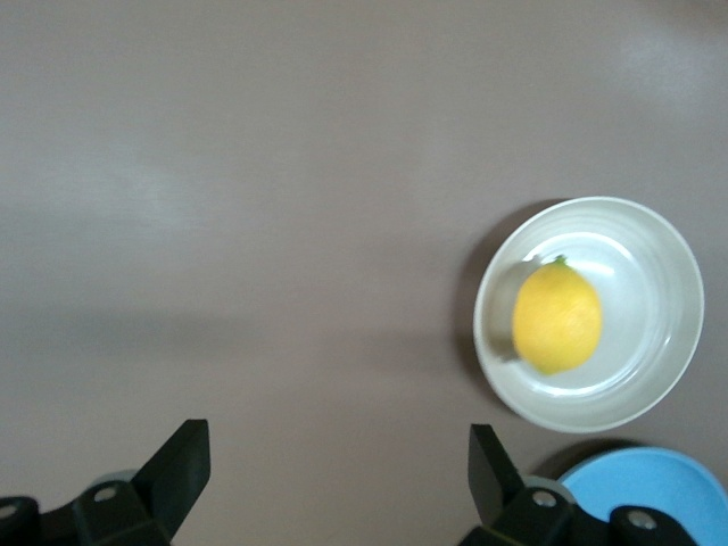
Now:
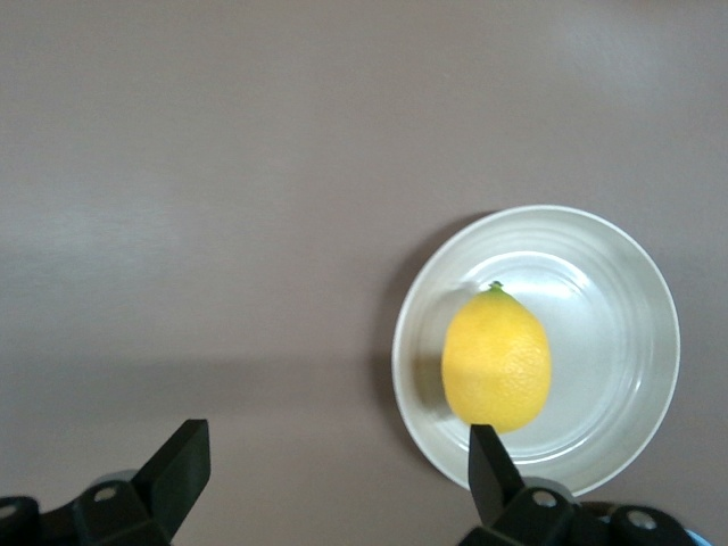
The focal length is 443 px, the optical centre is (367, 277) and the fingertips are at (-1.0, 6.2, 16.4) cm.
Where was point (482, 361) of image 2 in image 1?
[549, 315]
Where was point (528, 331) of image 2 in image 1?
[586, 294]
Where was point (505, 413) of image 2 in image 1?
[564, 355]
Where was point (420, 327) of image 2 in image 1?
[494, 288]
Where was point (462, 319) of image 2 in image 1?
[532, 283]
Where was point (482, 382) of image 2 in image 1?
[549, 331]
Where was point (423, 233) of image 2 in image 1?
[501, 215]
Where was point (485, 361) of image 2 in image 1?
[552, 315]
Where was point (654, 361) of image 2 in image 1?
[680, 327]
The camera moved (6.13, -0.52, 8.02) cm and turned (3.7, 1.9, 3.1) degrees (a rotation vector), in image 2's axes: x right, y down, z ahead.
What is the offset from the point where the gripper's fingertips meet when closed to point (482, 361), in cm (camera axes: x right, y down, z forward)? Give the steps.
In image 1: (549, 315)
Lens distortion: small
Without the rotation = (549, 315) rotated by (-3.7, -1.9, -3.1) degrees = (536, 334)
Shift in x = 536 - 482 = 54 px
Pixels from centre = 536 - 367 = 169 px
Depth = (focal length × move right - pixels from centre × move ahead) / shift = (443 × 6.13 - 169 × 8.02) / 54 = (2715.59 - 1355.38) / 54 = 1360.21 / 54 = 25.2 cm
Right of the camera = (x - centre x) × depth / focal length = (482 - 367) × 25.2 / 443 = 6.5 cm
Down from the camera = (y - centre y) × depth / focal length = (361 - 277) × 25.2 / 443 = 4.8 cm
Offset = (right, down, depth) - fingertips = (6.5, 4.8, 25.2) - (-1.0, 6.2, 16.4) = (7.5, -1.4, 8.8) cm
Between the fingers? no
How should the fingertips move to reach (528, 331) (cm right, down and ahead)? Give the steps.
In image 1: (586, 294)
Lens distortion: small
Without the rotation = (586, 294) rotated by (-3.7, -1.9, -3.1) degrees = (570, 311)
Shift in x = 570 - 528 = 42 px
Pixels from centre = 570 - 367 = 203 px
Depth = (focal length × move right - pixels from centre × move ahead) / shift = (443 × 6.13 - 203 × 8.02) / 42 = (2715.59 - 1628.06) / 42 = 1087.53 / 42 = 25.9 cm
Right of the camera = (x - centre x) × depth / focal length = (528 - 367) × 25.9 / 443 = 9.4 cm
Down from the camera = (y - centre y) × depth / focal length = (331 - 277) × 25.9 / 443 = 3.2 cm
Offset = (right, down, depth) - fingertips = (9.4, 3.2, 25.9) - (-1.0, 6.2, 16.4) = (10.4, -3.0, 9.5) cm
Between the fingers? no
